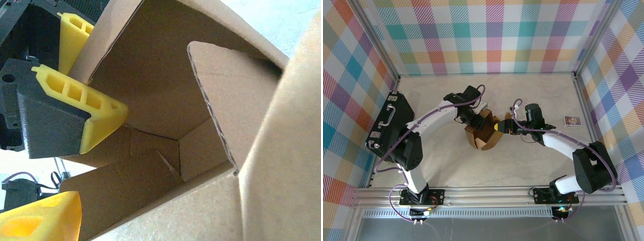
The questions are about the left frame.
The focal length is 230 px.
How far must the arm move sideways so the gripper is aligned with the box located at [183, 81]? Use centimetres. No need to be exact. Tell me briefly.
From here, 4 centimetres to the right.
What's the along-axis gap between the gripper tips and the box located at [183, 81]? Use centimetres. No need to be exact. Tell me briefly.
Still 11 centimetres.
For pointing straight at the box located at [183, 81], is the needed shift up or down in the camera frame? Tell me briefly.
Up, in the camera frame.
